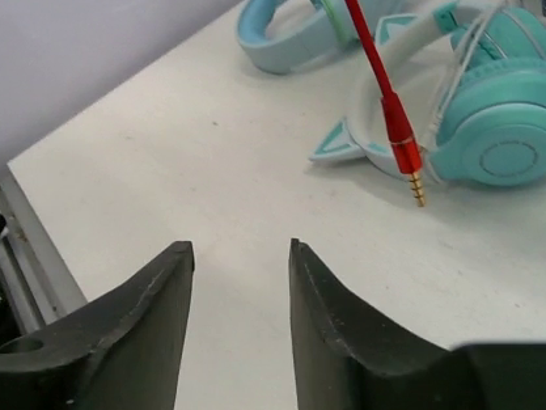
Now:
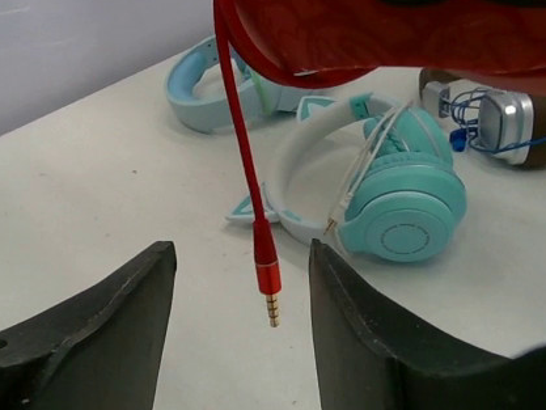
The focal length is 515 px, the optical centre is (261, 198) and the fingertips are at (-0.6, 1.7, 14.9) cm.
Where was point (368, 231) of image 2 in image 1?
[464, 154]
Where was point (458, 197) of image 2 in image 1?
out of view
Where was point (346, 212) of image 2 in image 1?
[437, 137]
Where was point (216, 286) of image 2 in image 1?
[304, 229]
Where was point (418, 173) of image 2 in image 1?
[519, 81]
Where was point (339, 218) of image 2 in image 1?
[429, 143]
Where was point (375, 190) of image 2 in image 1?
[468, 107]
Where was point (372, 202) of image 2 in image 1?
[466, 121]
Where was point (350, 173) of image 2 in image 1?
[438, 93]
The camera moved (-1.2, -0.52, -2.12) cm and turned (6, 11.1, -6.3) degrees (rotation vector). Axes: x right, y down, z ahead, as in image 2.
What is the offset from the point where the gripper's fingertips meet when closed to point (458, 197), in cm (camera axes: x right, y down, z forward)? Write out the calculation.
Match in image 1: out of view, so can't triangulate
Estimated depth: about 35.9 cm
Right of the camera: about 13.9 cm
Down from the camera: about -0.1 cm
Offset = (right, down, depth) - fingertips = (13.9, -0.1, 35.9) - (-0.6, 1.7, 14.9) = (14.5, -1.8, 21.0) cm
Between the fingers? no
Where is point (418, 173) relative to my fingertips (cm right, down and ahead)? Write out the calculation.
Match in image 1: (519, 81)
Lens distortion: small, but the parallax is too slight for a reliable depth
Estimated depth: about 35.4 cm
Right of the camera = (x - centre x) * depth / focal length = (418 - 261) * 35.4 / 515 = 10.8 cm
Down from the camera = (y - centre y) * depth / focal length = (173 - 198) * 35.4 / 515 = -1.7 cm
Offset = (right, down, depth) - fingertips = (10.8, -1.7, 35.4) - (-0.6, 1.7, 14.9) = (11.4, -3.4, 20.5) cm
Between the fingers? no
